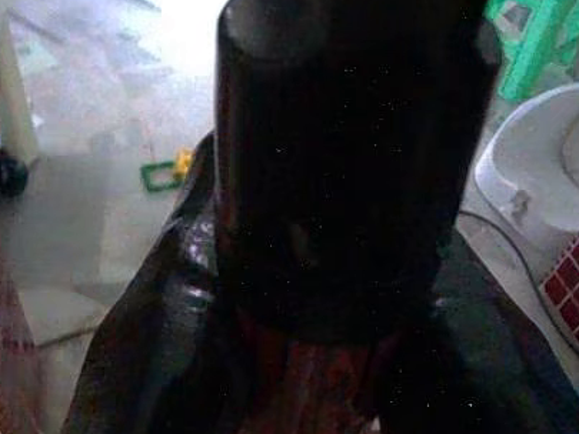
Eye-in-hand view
Input: Compute the depth of the spot at pixel x=110, y=130 in camera coordinates. A rough figure will do.
Output: 46 inches
Input: What depth would a depth sensor at the camera report for the spot at pixel x=536, y=37? A rough figure will do.
Output: 52 inches
Input: What's the depth to the spot at pixel x=85, y=251? A rough figure will do.
Output: 38 inches
Input: How much distance separates the camera from the spot at pixel x=122, y=116? A rough figure will do.
Output: 47 inches
Input: checking depth order, the spot at pixel x=362, y=333 or the spot at pixel x=127, y=119 nearer the camera?
Output: the spot at pixel x=362, y=333
